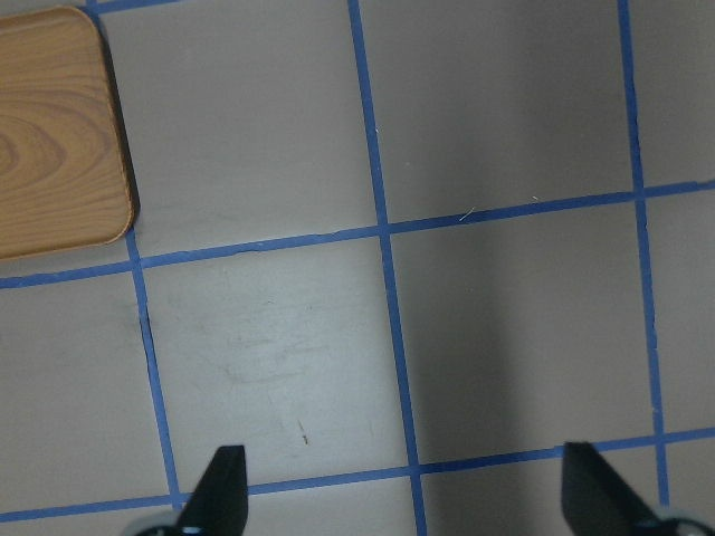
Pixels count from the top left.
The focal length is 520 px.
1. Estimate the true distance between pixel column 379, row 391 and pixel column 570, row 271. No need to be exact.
~22 centimetres
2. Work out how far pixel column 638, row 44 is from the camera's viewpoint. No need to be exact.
~47 centimetres
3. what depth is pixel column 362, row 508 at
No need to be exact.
~52 centimetres
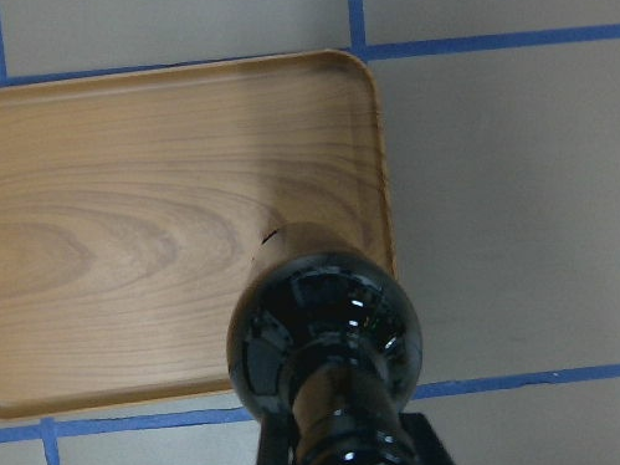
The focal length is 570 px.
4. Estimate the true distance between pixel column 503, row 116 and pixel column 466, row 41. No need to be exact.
~6 centimetres
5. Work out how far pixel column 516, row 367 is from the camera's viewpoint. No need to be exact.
~42 centimetres
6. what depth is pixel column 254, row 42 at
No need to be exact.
~39 centimetres
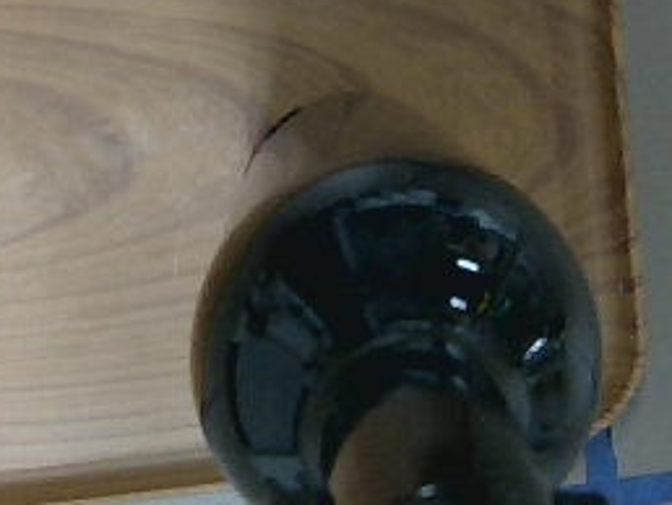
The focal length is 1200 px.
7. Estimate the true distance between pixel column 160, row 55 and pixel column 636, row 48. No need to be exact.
~15 centimetres
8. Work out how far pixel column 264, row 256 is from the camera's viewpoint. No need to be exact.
~21 centimetres
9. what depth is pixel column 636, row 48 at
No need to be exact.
~37 centimetres
